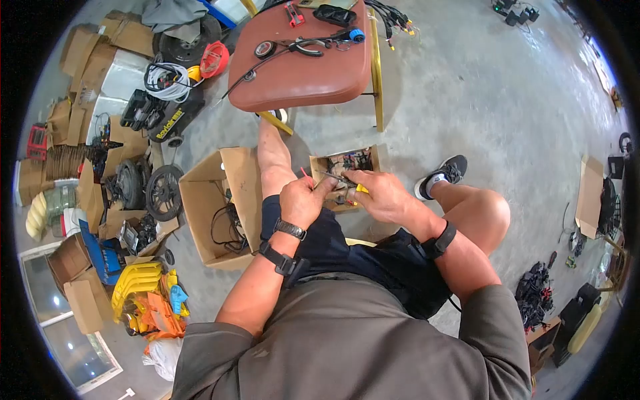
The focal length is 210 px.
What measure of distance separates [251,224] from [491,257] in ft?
3.548

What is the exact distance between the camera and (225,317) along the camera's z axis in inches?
10.85

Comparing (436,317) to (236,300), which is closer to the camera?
(236,300)

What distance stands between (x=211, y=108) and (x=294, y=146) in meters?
0.621

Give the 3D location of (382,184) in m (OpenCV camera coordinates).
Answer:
(0.093, -0.031, 0.326)

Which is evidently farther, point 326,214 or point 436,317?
point 436,317

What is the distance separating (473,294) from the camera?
0.245m

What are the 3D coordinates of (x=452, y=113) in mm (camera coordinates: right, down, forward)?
(534, -377, 677)

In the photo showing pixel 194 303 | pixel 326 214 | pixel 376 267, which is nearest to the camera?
pixel 376 267

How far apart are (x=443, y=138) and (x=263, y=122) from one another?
2.398 feet

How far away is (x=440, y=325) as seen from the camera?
0.805m

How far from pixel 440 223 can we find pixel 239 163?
677 millimetres

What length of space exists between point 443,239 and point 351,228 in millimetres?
594

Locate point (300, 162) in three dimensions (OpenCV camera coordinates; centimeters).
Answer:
(-10.9, -17.8, 88.8)

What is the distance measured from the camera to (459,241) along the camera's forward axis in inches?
11.37

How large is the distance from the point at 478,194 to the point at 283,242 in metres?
0.400

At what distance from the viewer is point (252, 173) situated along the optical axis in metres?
0.742

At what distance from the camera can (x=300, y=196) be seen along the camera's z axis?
1.195ft

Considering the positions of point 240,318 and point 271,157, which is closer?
point 240,318

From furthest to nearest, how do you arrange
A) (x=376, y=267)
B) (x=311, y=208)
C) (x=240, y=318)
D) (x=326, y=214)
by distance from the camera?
1. (x=326, y=214)
2. (x=376, y=267)
3. (x=311, y=208)
4. (x=240, y=318)

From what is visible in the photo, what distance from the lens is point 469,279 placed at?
25.4 centimetres

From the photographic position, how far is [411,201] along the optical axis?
326 millimetres

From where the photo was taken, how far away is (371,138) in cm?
79.7
